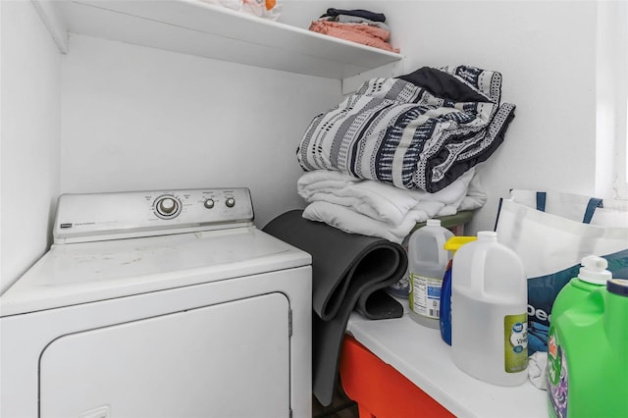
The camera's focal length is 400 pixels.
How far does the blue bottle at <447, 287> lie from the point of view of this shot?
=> 0.823 m.
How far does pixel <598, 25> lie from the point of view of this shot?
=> 0.887 m.
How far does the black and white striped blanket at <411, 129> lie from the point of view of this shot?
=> 0.972 m.
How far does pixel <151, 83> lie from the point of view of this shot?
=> 1.273 m.
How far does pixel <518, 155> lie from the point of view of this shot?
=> 1.050 m.
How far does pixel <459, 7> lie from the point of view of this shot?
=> 1.175 m.
